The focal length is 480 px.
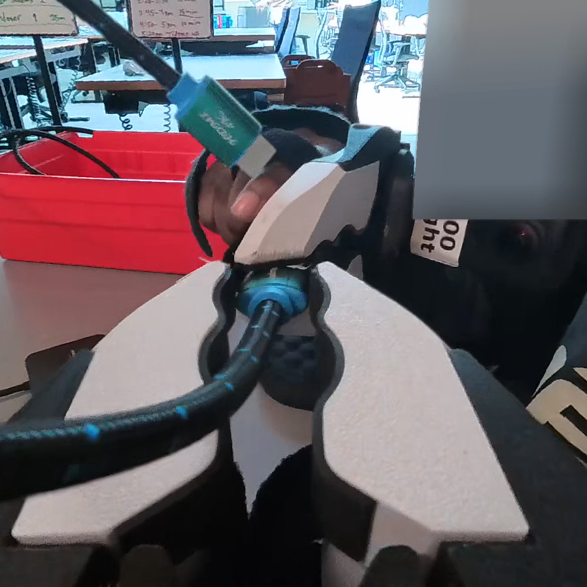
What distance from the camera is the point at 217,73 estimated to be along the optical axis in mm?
1940

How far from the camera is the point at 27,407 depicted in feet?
0.266

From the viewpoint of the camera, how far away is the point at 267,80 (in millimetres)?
1782

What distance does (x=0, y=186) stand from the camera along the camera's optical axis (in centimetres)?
46.1

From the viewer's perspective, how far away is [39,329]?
40.6 cm

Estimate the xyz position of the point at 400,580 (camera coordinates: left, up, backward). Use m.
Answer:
(-0.013, -0.034, -0.057)

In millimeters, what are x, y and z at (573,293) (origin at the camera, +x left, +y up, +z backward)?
(-167, 0, -295)

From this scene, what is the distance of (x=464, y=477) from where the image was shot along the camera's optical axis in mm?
70

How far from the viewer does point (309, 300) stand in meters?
0.125

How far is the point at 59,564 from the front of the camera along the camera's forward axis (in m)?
0.058

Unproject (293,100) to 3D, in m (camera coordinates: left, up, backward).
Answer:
(0.010, 0.846, -2.116)

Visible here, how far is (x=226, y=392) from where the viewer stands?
8.3 centimetres
